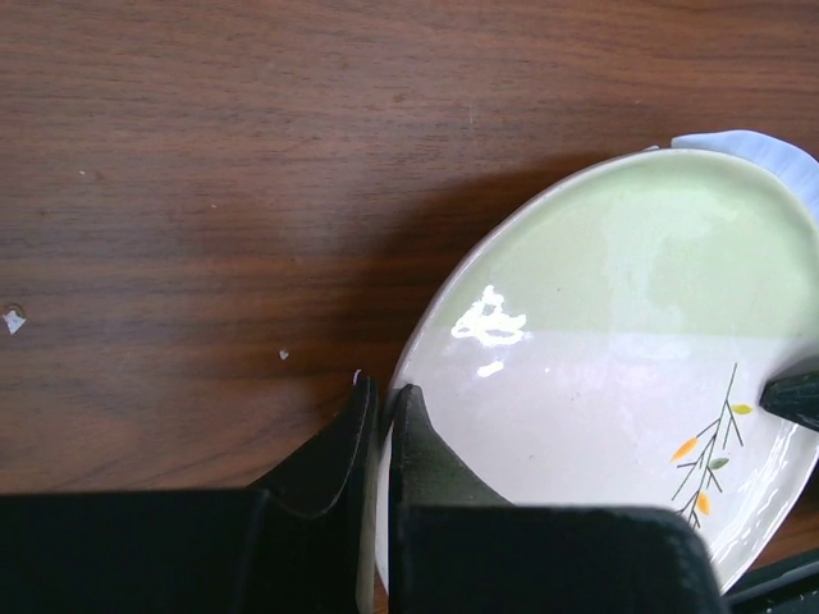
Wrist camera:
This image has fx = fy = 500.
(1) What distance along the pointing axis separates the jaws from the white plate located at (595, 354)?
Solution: 24 mm
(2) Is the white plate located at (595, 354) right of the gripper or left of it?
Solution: Right
